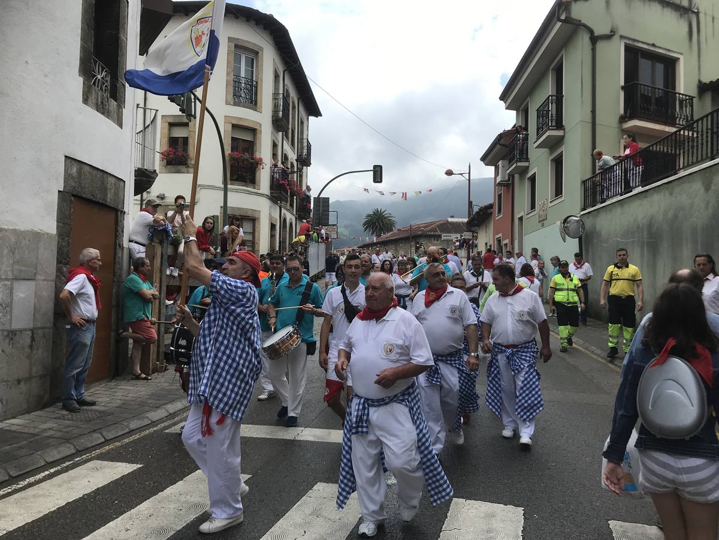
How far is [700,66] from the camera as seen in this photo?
19203 millimetres

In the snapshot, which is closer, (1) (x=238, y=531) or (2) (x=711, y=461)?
(2) (x=711, y=461)

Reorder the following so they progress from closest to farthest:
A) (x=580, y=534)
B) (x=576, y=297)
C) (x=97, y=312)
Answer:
(x=580, y=534) < (x=97, y=312) < (x=576, y=297)

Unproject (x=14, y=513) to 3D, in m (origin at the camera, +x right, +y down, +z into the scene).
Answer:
(-2.43, 1.71, 3.92)

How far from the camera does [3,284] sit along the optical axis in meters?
6.30

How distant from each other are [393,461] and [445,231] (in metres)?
66.7

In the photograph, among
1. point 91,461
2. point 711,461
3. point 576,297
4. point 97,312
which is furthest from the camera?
point 576,297

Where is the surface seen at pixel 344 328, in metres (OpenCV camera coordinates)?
(-0.17, 0.64, 6.11)

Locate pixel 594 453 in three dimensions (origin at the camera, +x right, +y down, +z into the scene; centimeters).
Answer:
(220, 172, 521)

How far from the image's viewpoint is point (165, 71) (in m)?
5.81

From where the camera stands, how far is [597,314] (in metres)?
15.8

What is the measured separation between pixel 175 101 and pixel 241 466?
9.17 metres

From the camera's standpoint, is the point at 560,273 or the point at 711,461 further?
the point at 560,273

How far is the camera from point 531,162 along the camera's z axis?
2356 centimetres

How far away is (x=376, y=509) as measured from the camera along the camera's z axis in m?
3.59

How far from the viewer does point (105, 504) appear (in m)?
4.07

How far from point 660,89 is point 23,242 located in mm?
19017

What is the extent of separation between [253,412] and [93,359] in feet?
9.28

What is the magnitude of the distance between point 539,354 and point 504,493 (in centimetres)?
605

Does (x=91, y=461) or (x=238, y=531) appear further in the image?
(x=91, y=461)

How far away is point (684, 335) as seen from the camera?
2.55 m

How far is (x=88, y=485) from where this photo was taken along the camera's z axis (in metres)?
4.44

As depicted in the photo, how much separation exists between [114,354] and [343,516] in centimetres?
603
